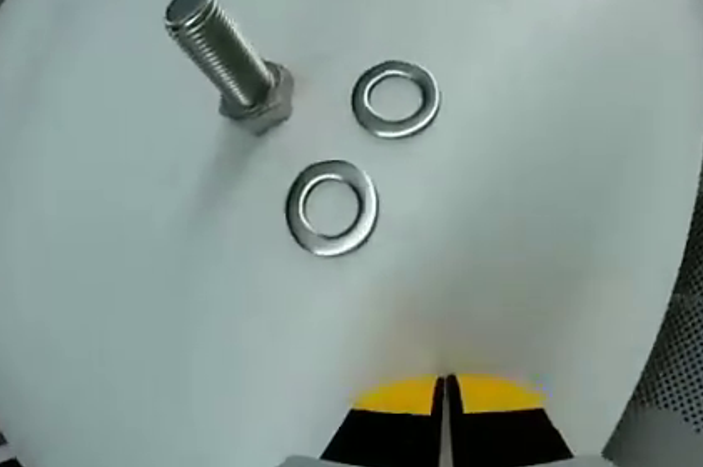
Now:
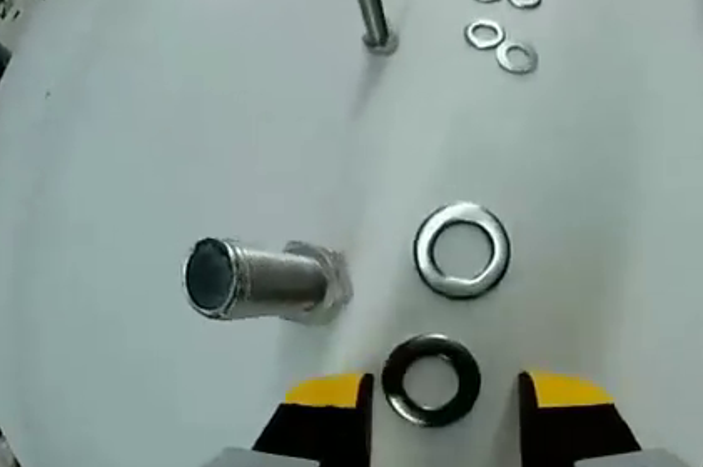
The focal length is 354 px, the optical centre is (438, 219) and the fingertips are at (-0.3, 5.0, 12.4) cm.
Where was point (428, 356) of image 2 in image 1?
[335, 179]
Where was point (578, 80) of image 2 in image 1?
[548, 8]
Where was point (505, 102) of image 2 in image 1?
[474, 5]
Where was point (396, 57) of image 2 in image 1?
out of view
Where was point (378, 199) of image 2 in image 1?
[340, 47]
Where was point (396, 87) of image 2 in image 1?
out of view
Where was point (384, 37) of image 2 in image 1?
out of view
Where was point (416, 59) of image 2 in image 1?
out of view
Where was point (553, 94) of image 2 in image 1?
[524, 15]
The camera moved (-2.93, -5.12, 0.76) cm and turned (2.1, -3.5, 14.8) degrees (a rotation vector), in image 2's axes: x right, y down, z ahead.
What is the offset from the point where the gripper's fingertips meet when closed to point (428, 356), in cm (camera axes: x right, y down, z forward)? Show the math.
In image 1: (335, 179)
Lens distortion: small
Corrected for the turn = (335, 179) rotated by (-2.1, 3.5, -14.8) degrees = (353, 217)
Disparity in y = 217 - 356 = -139 px
Pixels from centre = 217 - 219 = -2 px
Depth = (focal length · move down - pixels from centre · move ahead) / disparity = (354 · (-5.12) - (-2) · 0.76) / (-139) = (-1812.48 - (-1.52)) / (-139) = -1810.96 / (-139) = 13.0 cm
Right of the camera ≈ -0.4 cm
Down from the camera ≈ 5.3 cm
Offset = (right, down, depth) - fingertips = (-0.4, 5.3, 13.0) - (-0.3, 5.0, 12.4) = (-0.1, 0.3, 0.6) cm
Between the fingers? maybe
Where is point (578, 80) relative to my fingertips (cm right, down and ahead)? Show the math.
In image 1: (548, 8)
Lens distortion: too large to triangulate
Estimated depth ≈ 14.7 cm
Right of the camera ≈ 6.6 cm
Down from the camera ≈ -6.5 cm
Offset = (right, down, depth) - fingertips = (6.6, -6.5, 14.7) - (-0.3, 5.0, 12.4) = (6.9, -11.5, 2.3) cm
Between the fingers? no
